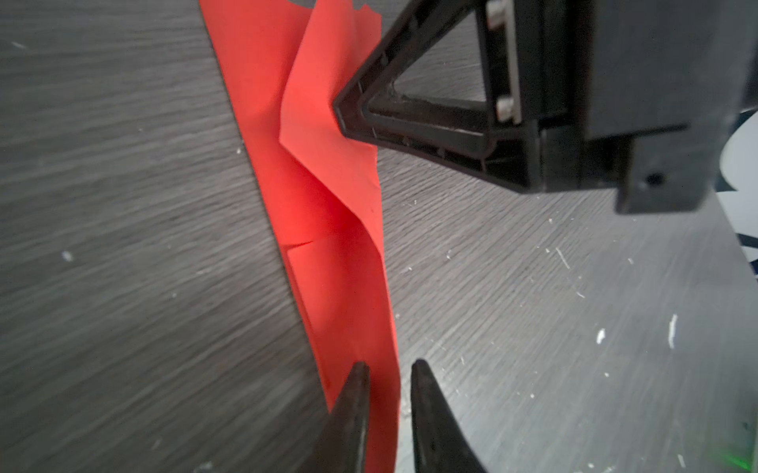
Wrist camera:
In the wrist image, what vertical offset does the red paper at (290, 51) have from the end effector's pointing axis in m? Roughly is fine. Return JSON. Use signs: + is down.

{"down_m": -0.10}

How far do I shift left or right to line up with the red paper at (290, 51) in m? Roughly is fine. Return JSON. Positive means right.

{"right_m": -0.04}

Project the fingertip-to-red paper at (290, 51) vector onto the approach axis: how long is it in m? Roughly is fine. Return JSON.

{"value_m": 0.08}

